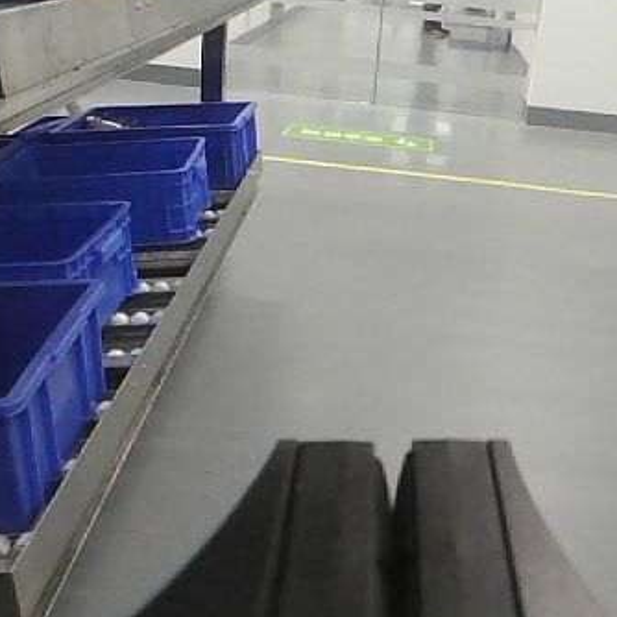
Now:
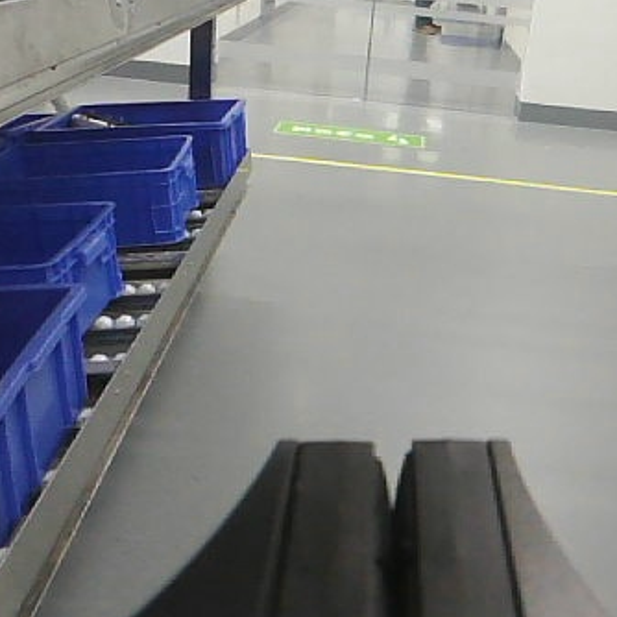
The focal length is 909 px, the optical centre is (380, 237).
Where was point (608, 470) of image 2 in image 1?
[614, 467]
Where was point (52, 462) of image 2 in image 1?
[73, 452]
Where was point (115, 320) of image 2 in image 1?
[130, 317]
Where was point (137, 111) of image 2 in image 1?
[150, 113]
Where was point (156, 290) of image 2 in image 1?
[170, 288]
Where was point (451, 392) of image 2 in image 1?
[459, 391]
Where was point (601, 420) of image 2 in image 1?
[607, 419]
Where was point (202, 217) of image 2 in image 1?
[214, 217]
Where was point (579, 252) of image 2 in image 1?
[586, 254]
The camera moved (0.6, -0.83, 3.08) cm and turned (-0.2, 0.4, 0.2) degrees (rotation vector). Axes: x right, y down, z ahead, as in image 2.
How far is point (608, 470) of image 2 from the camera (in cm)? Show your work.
Match in image 1: (614, 467)
Lens distortion: small
With the camera's turn undone = (614, 467) rotated by (0.2, -0.4, -0.2) degrees = (608, 462)
Shift in y = 462 − 470 = -8 px, too small to triangulate
Depth by eye ≈ 190.2 cm
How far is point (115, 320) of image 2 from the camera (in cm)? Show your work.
Match in image 1: (130, 317)
Lens distortion: small
With the camera's turn undone = (130, 317) rotated by (0.2, -0.4, -0.2) degrees = (124, 315)
Shift in x = 124 − 115 = 9 px, too small to triangulate
Depth by eye ≈ 158.3 cm
